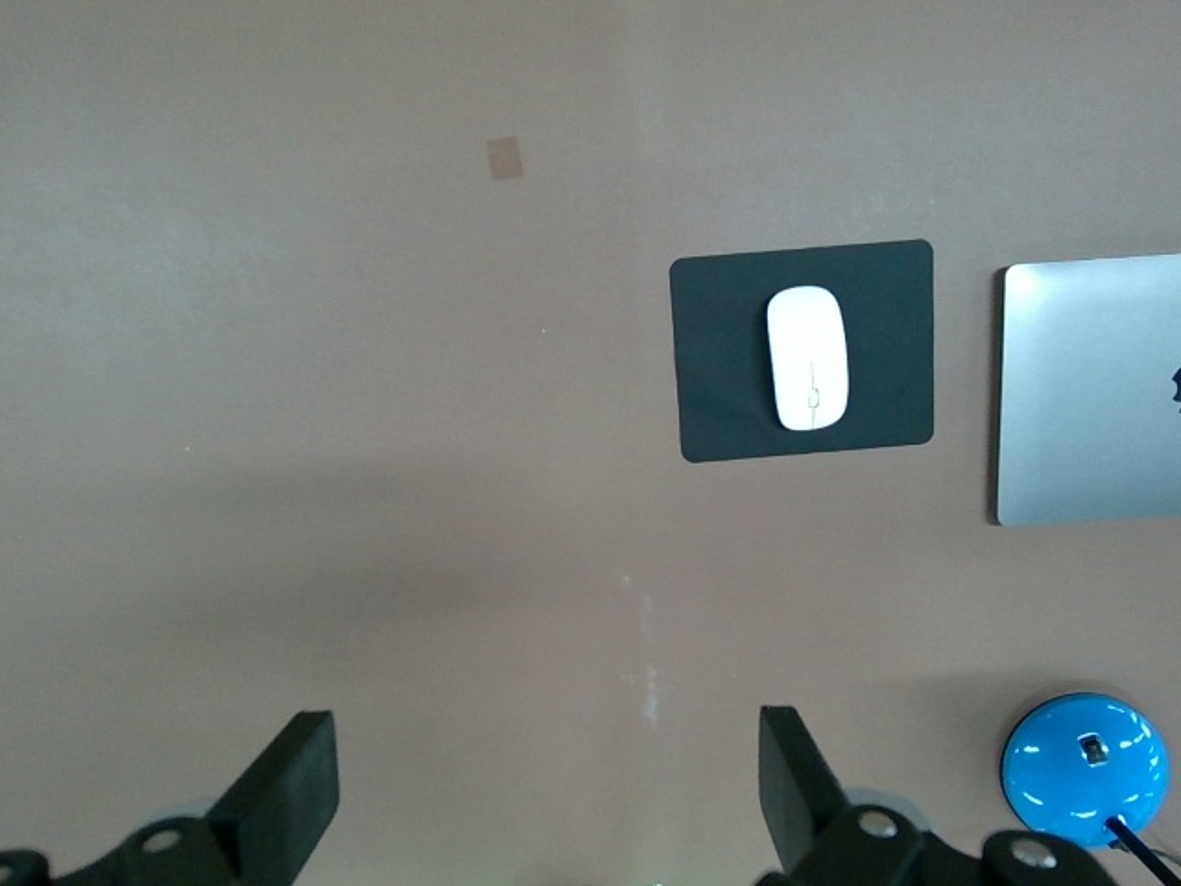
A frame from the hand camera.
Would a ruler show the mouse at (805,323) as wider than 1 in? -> yes
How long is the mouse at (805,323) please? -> 4.4 in
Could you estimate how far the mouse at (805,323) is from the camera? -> 21.6 in
